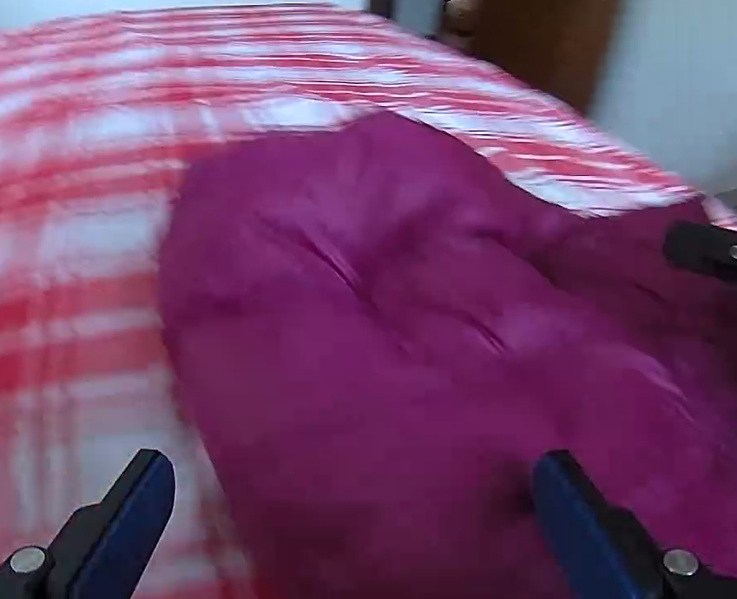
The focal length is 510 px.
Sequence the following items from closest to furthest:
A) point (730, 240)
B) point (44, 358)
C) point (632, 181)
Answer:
1. point (730, 240)
2. point (44, 358)
3. point (632, 181)

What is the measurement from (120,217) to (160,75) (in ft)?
1.113

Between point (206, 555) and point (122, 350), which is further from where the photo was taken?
point (122, 350)

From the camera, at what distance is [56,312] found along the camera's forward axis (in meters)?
0.204

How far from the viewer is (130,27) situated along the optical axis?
806mm

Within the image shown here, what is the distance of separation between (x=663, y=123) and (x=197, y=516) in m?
2.201

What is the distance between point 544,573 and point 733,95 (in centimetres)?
205.1

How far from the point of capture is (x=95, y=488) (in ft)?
0.461

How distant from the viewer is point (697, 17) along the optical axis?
4.684ft

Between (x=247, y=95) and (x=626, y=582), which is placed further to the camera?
(x=247, y=95)

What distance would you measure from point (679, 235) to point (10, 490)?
23.2 centimetres

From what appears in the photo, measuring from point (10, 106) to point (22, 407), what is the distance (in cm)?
44.0

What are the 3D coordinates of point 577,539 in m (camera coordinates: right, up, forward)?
(0.040, -0.045, 0.082)

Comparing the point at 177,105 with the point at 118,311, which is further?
the point at 177,105

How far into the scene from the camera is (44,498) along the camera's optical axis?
0.434 feet

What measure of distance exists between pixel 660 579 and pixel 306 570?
75 millimetres

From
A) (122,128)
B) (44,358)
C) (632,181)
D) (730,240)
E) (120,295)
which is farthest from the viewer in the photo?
(632,181)

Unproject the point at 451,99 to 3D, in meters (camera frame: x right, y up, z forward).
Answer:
(0.102, 0.242, 0.572)

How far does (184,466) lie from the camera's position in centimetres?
15.6

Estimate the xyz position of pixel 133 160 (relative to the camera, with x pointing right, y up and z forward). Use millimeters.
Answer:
(-172, 104, 334)

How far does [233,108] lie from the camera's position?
44.3 centimetres

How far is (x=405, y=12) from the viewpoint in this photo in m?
3.641

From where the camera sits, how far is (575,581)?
3.11 inches
